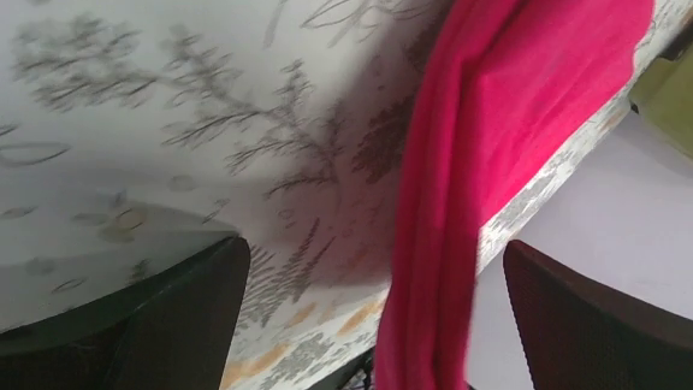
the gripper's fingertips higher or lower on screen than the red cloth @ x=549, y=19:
Lower.
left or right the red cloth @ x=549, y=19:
Right.
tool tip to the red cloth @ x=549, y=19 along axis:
3 cm.
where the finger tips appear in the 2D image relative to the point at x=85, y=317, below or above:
Above.
